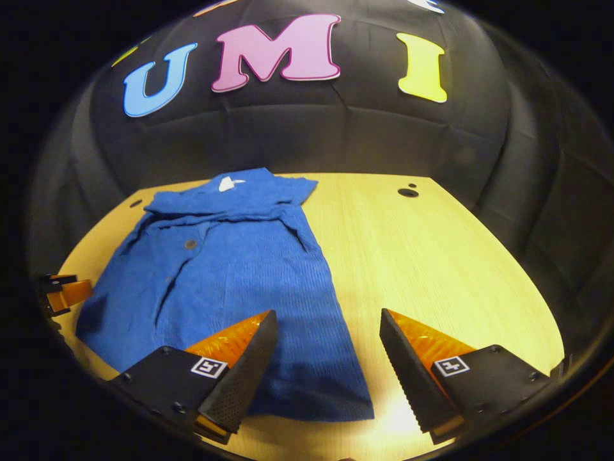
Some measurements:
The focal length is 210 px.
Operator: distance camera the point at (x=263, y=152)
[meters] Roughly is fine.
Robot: 0.57
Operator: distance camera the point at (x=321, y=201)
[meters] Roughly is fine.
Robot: 0.43
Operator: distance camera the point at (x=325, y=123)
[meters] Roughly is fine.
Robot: 0.49
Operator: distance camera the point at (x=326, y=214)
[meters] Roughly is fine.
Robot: 0.38
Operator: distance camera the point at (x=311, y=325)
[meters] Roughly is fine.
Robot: 0.18
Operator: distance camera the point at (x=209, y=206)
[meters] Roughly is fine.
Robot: 0.39
